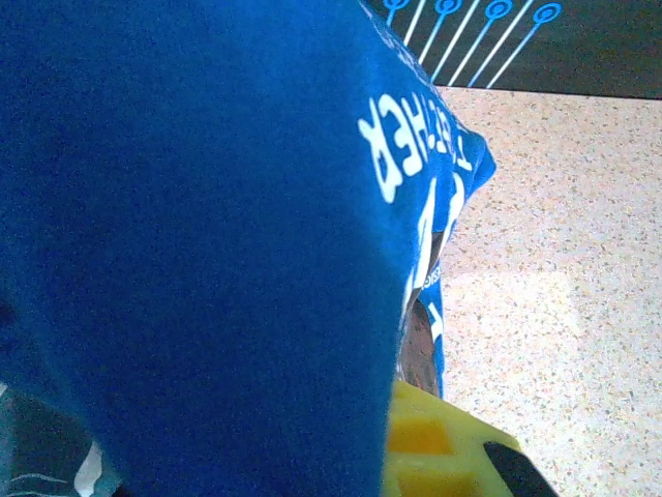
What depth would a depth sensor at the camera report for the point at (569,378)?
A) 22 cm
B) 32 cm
B
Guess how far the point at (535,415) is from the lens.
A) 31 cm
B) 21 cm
A
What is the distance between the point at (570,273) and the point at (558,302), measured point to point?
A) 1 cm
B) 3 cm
B
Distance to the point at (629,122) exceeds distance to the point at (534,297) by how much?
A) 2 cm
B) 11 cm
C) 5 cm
C
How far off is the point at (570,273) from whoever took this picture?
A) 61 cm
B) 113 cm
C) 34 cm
C
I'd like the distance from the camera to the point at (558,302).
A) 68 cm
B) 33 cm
B
